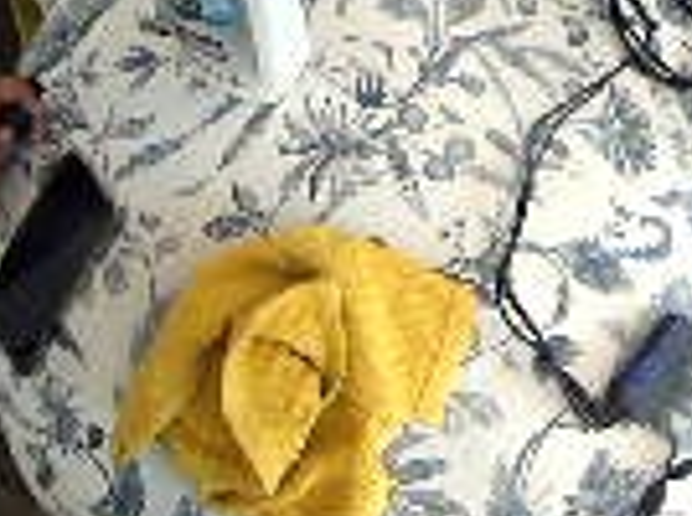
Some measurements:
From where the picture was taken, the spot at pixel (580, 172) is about 24.6 cm away.
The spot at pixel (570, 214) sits 24.4 cm from the camera.
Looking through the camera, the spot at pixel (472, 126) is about 25.6 cm away.
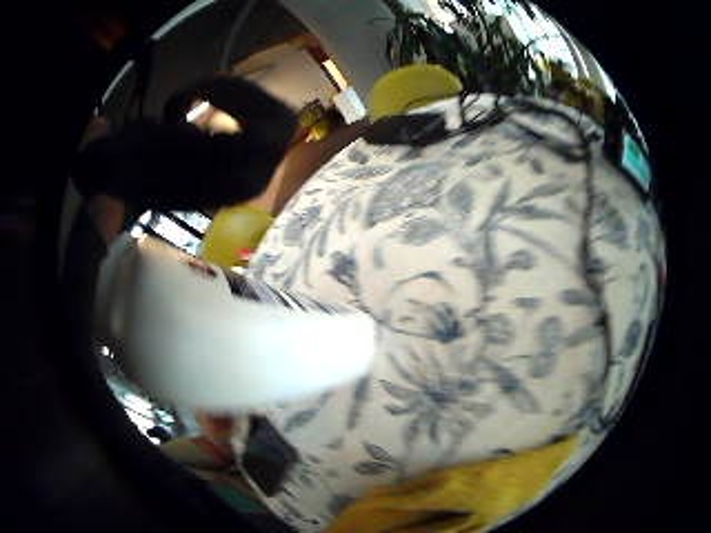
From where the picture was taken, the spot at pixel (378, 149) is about 24.1 cm away.
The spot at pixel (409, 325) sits 11.3 cm from the camera.
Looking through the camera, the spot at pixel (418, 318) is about 11.2 cm away.
